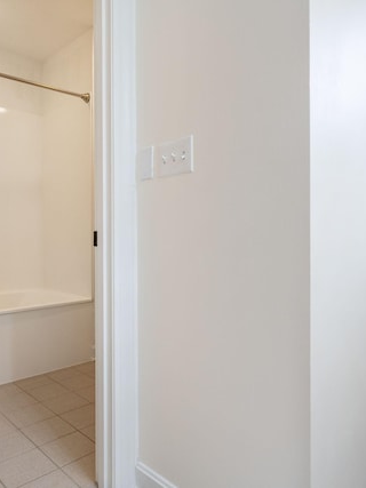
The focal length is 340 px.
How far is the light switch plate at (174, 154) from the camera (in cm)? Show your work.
Edge pixels: (192, 136), (156, 177)
Actual span ≈ 18.9 cm
Span in the image = √((192 - 156)² + (177 - 136)²) = 55 px
Distance = focal length · actual span / span in the image = 340 · 18.9 / 55 = 116.8 cm
